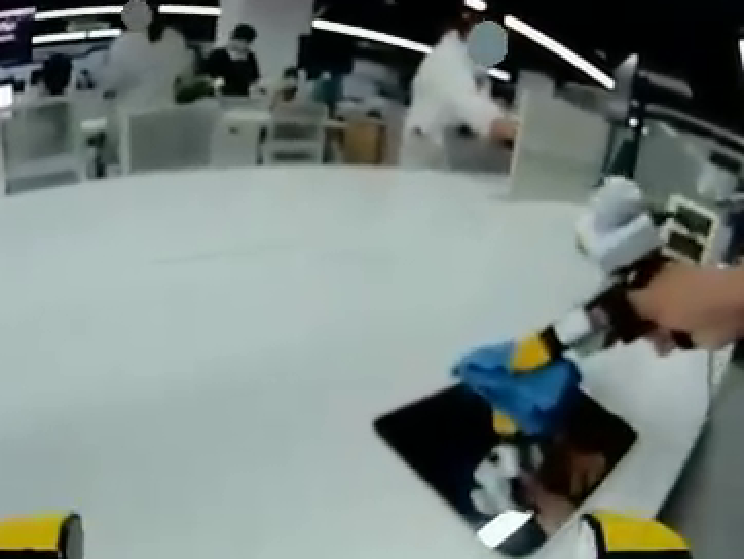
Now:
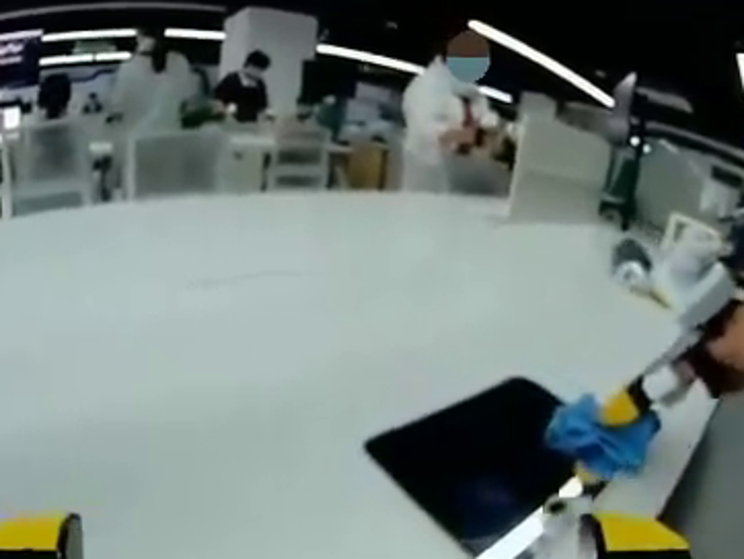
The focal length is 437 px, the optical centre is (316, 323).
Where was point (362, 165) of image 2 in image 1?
[358, 140]
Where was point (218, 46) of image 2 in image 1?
[214, 22]
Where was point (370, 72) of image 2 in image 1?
[368, 49]
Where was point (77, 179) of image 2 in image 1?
[71, 157]
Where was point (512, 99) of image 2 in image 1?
[510, 77]
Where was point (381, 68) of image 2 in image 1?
[378, 45]
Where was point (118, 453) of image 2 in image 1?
[114, 436]
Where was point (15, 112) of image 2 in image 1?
[8, 90]
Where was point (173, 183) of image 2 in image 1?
[168, 159]
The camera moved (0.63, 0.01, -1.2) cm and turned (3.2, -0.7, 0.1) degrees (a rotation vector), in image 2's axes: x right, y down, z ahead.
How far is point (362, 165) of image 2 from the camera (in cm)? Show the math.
Same point in image 1: (358, 140)
Lens distortion: too large to triangulate
Depth by eye ~ 455.4 cm
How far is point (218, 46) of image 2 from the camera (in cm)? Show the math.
Same point in image 1: (214, 22)
Lens distortion: too large to triangulate
Depth by eye ~ 584.1 cm
